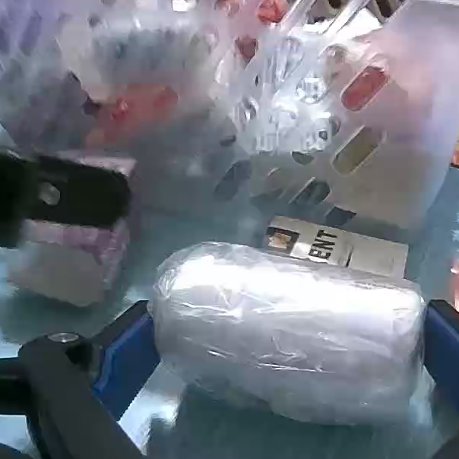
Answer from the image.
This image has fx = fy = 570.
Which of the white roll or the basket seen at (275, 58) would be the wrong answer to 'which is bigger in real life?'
The white roll.
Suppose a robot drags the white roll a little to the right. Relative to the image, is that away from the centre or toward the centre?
Away from the centre.
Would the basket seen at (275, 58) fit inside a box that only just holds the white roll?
No.
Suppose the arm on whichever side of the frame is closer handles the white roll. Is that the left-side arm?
No.
